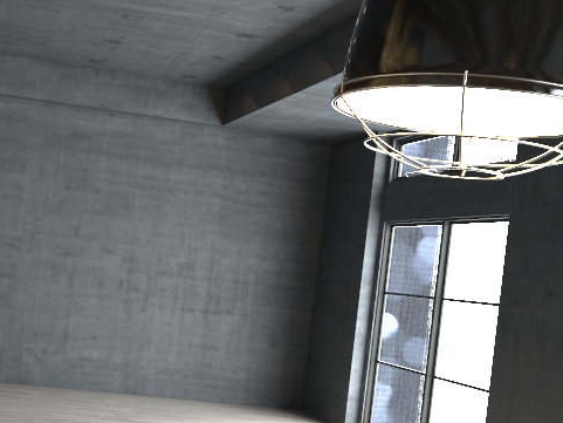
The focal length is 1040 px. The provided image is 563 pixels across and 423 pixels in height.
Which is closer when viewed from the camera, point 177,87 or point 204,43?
point 204,43

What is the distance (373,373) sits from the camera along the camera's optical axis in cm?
1322

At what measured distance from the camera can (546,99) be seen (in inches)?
104

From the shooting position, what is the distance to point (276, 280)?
14725 mm

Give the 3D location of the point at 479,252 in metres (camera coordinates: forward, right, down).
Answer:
(11.18, 2.05, 0.44)

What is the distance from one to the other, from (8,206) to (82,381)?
257 centimetres

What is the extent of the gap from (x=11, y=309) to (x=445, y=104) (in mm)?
11661

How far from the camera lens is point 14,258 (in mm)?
13597

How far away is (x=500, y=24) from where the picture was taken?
2.18m

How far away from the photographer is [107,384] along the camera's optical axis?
13.9m

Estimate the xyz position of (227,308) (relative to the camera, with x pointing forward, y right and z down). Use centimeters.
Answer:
(1449, -75, 136)

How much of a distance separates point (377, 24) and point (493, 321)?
8.75 meters

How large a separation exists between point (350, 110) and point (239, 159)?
12.3 m

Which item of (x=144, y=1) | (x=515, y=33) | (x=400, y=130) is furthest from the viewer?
(x=400, y=130)

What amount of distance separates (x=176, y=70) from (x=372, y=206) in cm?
307

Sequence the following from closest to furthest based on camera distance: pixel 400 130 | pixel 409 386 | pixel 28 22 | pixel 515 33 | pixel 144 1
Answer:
pixel 515 33
pixel 144 1
pixel 28 22
pixel 409 386
pixel 400 130

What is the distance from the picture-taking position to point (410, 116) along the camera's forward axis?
8.91ft

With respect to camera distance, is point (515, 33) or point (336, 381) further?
point (336, 381)

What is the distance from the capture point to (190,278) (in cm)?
1434

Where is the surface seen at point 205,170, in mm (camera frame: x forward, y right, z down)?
(14458, -1060, -569)

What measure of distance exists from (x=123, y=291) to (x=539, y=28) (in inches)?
482

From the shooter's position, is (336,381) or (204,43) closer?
(204,43)

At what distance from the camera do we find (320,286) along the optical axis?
1473cm
